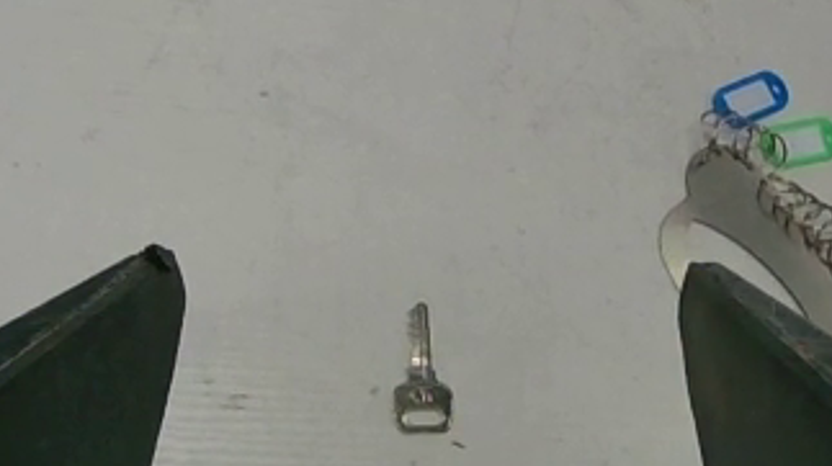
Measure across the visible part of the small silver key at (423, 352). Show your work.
True size ≈ 5.0 cm
Edges: (423, 305), (423, 431)
Size in pixels = 431 − 305 = 126 px
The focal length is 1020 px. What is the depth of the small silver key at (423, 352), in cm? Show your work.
Depth = focal length × true size / size in pixels = 1020 × 5.0 / 126 = 40.5 cm
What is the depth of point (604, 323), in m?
0.43
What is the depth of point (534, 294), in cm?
42.8
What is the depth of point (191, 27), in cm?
42.9
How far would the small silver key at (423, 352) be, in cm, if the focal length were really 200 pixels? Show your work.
Depth = focal length × true size / size in pixels = 200 × 5.0 / 126 = 7.9 cm
